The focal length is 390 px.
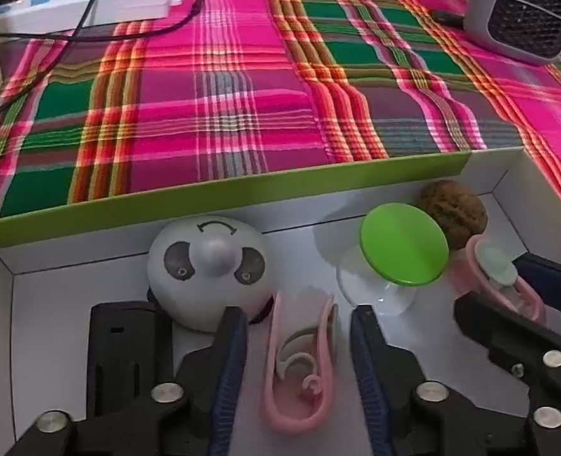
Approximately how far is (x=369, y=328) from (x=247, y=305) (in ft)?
0.143

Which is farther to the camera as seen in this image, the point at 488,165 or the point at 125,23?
the point at 125,23

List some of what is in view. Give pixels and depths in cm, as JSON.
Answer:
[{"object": "green-edged box", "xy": [235, 187], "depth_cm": 13.2}, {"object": "pink clip", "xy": [301, 371], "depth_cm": 11.6}]

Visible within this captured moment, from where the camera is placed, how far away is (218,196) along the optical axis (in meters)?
0.133

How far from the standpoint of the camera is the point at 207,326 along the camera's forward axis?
128mm

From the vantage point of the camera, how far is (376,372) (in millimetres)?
85

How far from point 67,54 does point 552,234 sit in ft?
1.038

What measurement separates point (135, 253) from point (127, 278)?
0.010m

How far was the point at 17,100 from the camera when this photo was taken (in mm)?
198

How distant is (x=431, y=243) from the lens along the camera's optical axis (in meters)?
0.129

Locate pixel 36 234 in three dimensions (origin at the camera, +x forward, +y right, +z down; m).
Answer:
(0.119, -0.087, 0.003)

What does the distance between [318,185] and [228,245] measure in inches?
1.61

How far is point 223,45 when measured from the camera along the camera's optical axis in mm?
241

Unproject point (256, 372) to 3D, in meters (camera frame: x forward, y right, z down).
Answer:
(0.127, -0.009, 0.049)

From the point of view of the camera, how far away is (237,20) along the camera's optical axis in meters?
0.271

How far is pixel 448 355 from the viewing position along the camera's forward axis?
5.38 inches

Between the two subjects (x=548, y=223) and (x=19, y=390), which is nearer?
(x=19, y=390)

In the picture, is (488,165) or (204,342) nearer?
(204,342)
